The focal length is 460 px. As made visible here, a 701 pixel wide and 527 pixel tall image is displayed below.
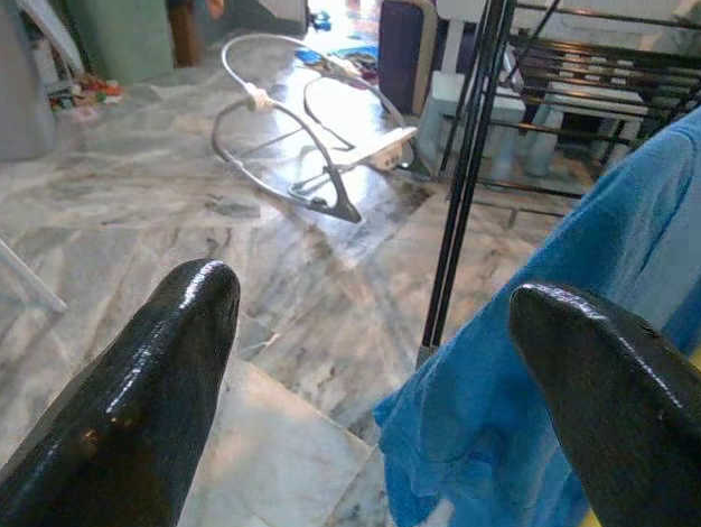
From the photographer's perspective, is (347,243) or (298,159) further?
(298,159)

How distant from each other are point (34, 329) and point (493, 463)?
1.082 meters

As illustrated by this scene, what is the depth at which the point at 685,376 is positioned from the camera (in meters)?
0.063

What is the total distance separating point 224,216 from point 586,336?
130.7cm

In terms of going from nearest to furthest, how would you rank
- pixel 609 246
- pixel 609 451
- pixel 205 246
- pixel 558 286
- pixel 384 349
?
pixel 609 451, pixel 558 286, pixel 609 246, pixel 384 349, pixel 205 246

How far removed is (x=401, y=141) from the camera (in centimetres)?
133.7

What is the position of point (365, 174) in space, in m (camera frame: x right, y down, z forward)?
(0.049, -0.303, 1.532)

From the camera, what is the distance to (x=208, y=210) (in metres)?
1.328

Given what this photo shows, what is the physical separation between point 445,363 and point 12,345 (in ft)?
3.515

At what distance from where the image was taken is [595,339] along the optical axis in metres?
0.075

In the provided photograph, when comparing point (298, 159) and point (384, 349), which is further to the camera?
point (298, 159)

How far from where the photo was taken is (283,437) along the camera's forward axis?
832 millimetres

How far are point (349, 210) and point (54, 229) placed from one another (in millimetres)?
812

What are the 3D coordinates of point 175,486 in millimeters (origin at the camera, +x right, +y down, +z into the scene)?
(-28, 35, 71)

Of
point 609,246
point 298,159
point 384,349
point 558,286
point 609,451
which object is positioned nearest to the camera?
point 609,451

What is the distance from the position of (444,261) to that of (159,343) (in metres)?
0.814

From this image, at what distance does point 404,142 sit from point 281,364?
82.9cm

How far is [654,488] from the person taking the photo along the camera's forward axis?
6.1 centimetres

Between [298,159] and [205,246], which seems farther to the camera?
[298,159]

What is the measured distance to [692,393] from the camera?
0.198 feet

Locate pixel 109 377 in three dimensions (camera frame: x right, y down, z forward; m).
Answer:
(-0.033, 0.015, 0.061)

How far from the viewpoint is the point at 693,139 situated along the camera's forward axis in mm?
148

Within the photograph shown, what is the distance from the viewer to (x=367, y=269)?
1183mm
